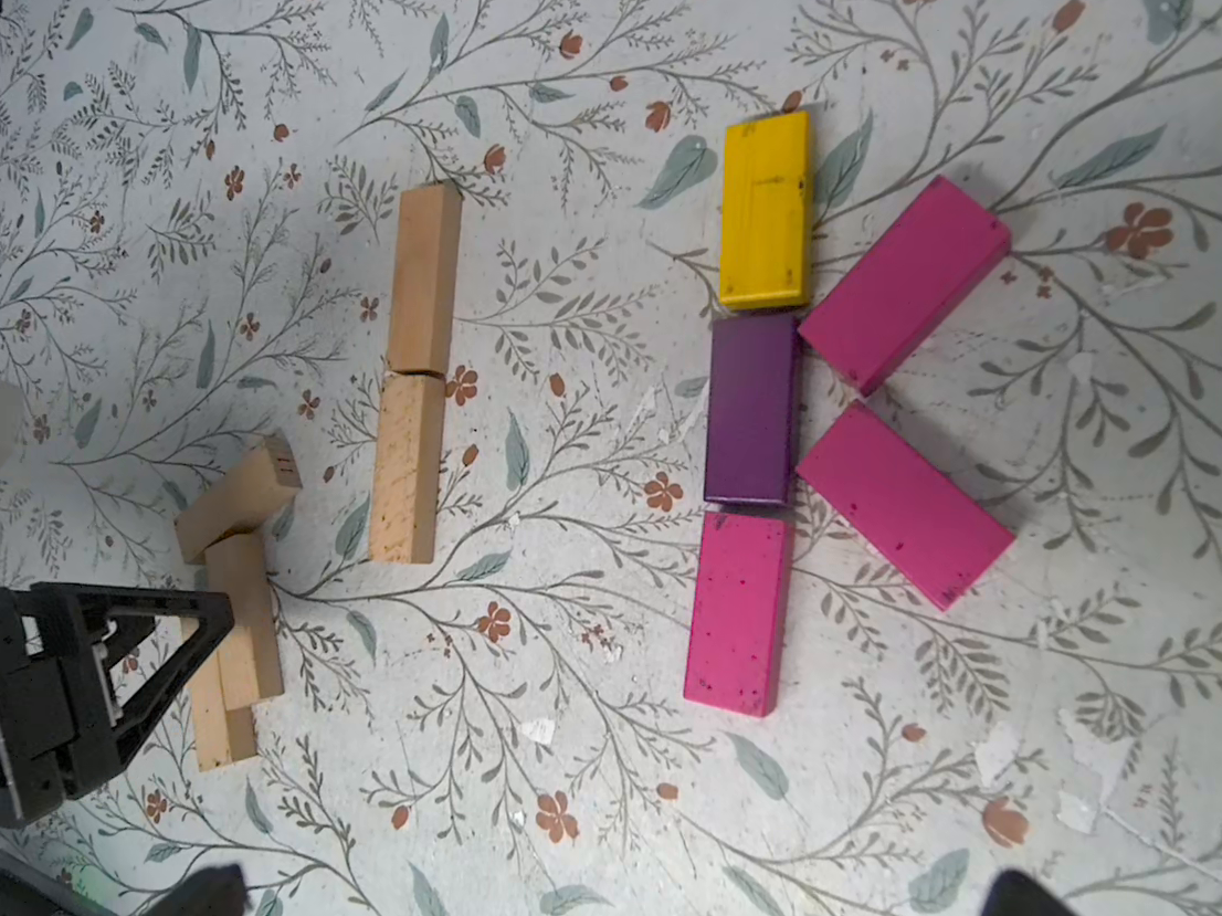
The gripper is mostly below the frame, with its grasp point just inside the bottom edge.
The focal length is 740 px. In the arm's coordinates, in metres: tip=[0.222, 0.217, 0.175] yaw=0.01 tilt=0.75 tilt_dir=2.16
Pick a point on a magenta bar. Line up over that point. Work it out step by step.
Magenta bar: pixel (738, 616)
Where the gripper would land: (853, 730)
Error right in the picture ≈ -0.033 m
Error up in the picture ≈ 0.034 m
Picture right, in the arm's axes = (cos(yaw), sin(yaw)) = (cos(0.01), sin(0.01)) = (1.000, 0.010)
Picture up, in the arm's axes = (-sin(yaw), cos(yaw)) = (-0.010, 1.000)
Move = error right × picture right + error up × picture up = -0.033 × (1.000, 0.010) + 0.034 × (-0.010, 1.000) = (-0.033, 0.034) m
Goal = tip + move = (0.222, 0.217) + (-0.033, 0.034) = (0.189, 0.251) m
Length of the move = √((-0.033)² + 0.034²) = 0.047 m
Lined up before moving (within 0.02 m)? 0.047 ≥ 0.02, so no
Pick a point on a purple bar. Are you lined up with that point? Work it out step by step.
Purple bar: pixel (751, 411)
Where the gripper would land: (853, 730)
Error right in the picture ≈ -0.027 m
Error up in the picture ≈ 0.097 m
Picture right, in the arm's axes = (cos(yaw), sin(yaw)) = (cos(0.01), sin(0.01)) = (1.000, 0.010)
Picture up, in the arm's axes = (-sin(yaw), cos(yaw)) = (-0.010, 1.000)
Move = error right × picture right + error up × picture up = -0.027 × (1.000, 0.010) + 0.097 × (-0.010, 1.000) = (-0.028, 0.097) m
Goal = tip + move = (0.222, 0.217) + (-0.028, 0.097) = (0.194, 0.314) m
Length of the move = √((-0.028)² + 0.097²) = 0.101 m
Lined up (within 0.02 m)? 0.101 ≥ 0.02, so no
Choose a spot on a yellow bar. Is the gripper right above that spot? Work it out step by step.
Yellow bar: pixel (765, 211)
Where the gripper would land: (853, 730)
Error right in the picture ≈ -0.019 m
Error up in the picture ≈ 0.161 m
Picture right, in the arm's axes = (cos(yaw), sin(yaw)) = (cos(0.01), sin(0.01)) = (1.000, 0.010)
Picture up, in the arm's axes = (-sin(yaw), cos(yaw)) = (-0.010, 1.000)
Move = error right × picture right + error up × picture up = -0.019 × (1.000, 0.010) + 0.161 × (-0.010, 1.000) = (-0.021, 0.161) m
Goal = tip + move = (0.222, 0.217) + (-0.021, 0.161) = (0.201, 0.378) m
Length of the move = √((-0.021)² + 0.161²) = 0.162 m
Lined up (within 0.02 m)? 0.162 ≥ 0.02, so no
